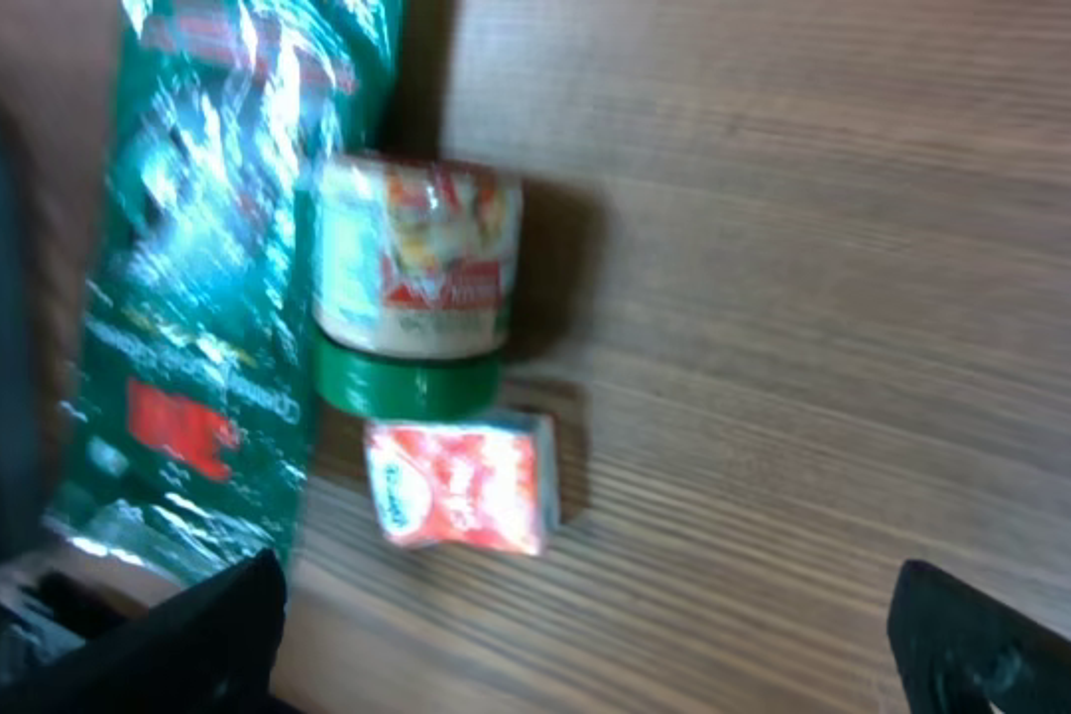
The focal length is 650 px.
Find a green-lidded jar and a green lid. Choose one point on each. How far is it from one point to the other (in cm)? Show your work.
Green-lidded jar: pixel (419, 219), depth: about 19.5 cm
Green lid: pixel (379, 387), depth: about 21.2 cm
Offset in the image plane: about 5.5 cm
Depth offset = 21.2 - 19.5 = 1.7 cm
Total distance = sqrt(offset in the image plane^2 + depth offset^2) = sqrt(5.5^2 + 1.7^2) = 5.8 cm
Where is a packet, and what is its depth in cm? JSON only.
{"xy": [256, 78], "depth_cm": 23.9}
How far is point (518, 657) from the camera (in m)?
0.31
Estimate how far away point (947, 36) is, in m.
0.18
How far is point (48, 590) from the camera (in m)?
0.45
